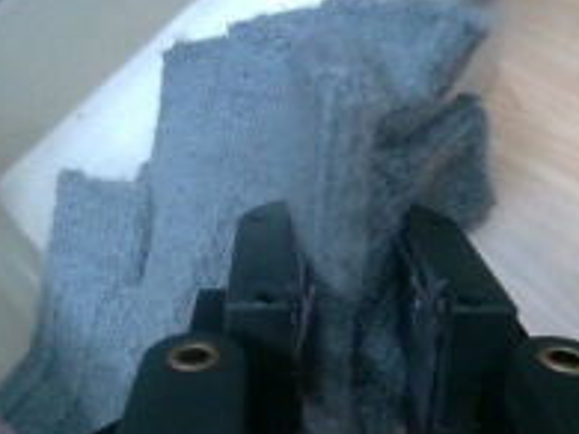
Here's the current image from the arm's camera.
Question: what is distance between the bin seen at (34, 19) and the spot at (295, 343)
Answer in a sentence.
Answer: That's roughly 29.3 centimeters.

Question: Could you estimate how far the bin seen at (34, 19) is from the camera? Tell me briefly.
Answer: Approximately 31.7 centimeters.

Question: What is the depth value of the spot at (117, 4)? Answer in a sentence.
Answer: The spot at (117, 4) sits about 34.4 centimeters away.

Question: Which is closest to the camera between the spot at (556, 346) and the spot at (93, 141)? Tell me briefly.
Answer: the spot at (556, 346)

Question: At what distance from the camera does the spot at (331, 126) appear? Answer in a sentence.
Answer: Its depth is about 8.8 centimeters.

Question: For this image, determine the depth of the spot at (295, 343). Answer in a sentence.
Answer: It's 7.7 centimeters away.

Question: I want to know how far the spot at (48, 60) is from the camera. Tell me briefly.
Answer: Around 33.3 centimeters.

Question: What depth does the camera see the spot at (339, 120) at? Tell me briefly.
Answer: Approximately 8.7 centimeters.

